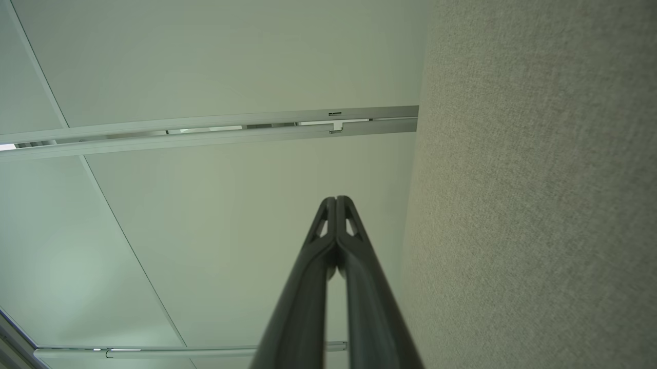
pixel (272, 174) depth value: 70.4 cm
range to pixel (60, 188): 66.7 cm
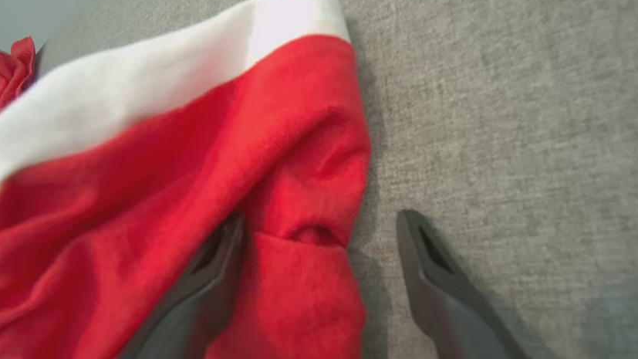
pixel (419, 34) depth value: 10.7 cm
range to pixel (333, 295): 8.9 cm
